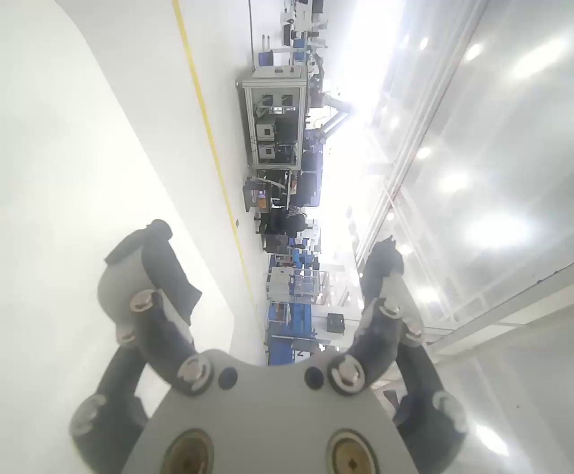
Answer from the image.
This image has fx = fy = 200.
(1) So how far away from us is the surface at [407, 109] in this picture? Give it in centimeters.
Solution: 524.5 centimeters
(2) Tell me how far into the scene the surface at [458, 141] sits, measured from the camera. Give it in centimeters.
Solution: 398.6 centimeters
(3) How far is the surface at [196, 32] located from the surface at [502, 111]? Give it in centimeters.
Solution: 436.1 centimeters
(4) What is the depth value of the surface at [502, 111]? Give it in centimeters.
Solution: 306.5 centimeters
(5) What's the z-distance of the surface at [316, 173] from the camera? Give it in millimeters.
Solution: 3814 millimeters
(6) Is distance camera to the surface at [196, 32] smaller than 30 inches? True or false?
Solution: False
